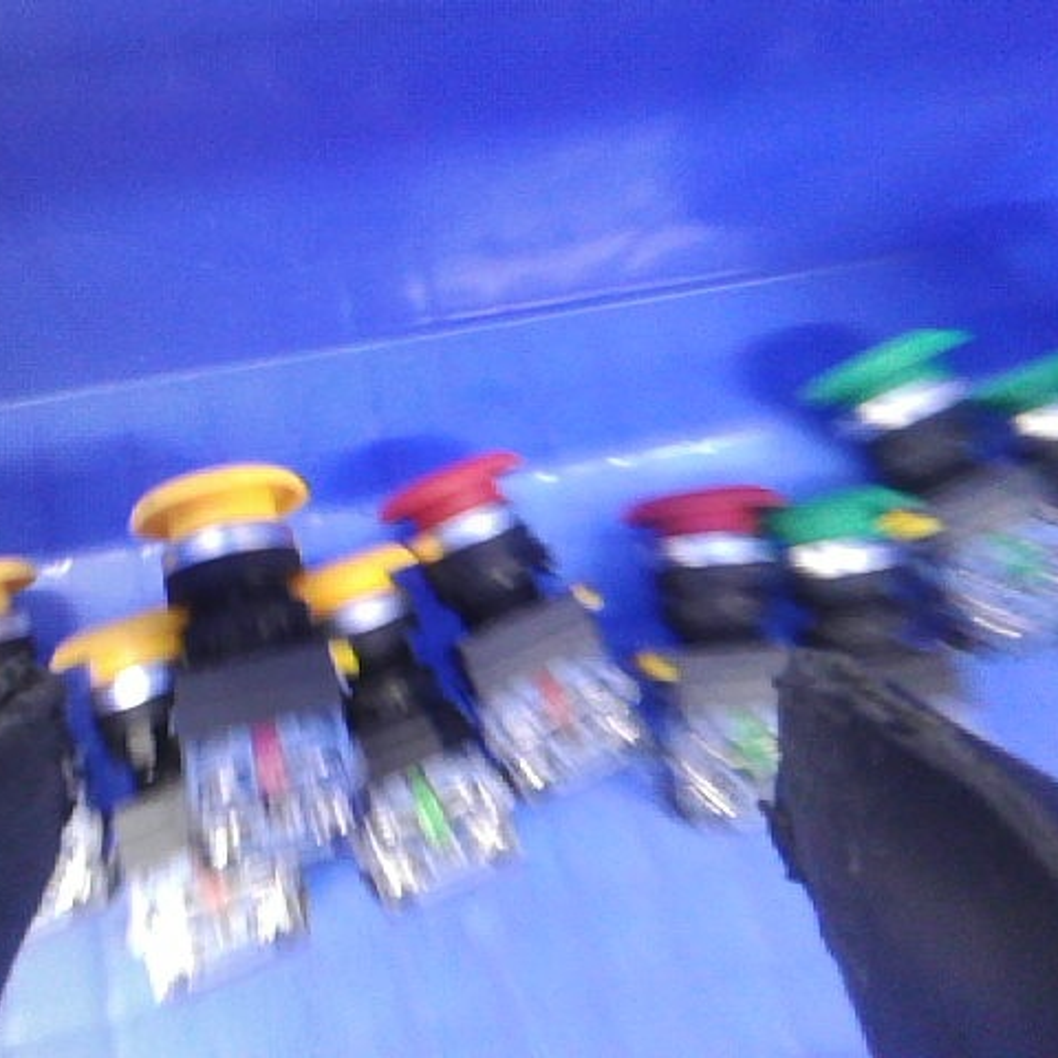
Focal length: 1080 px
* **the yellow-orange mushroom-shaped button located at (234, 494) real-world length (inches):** 1.4
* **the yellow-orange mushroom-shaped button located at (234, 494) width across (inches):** 0.5
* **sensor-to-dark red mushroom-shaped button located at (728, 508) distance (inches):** 9.8
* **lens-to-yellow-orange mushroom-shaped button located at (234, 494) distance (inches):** 8.6
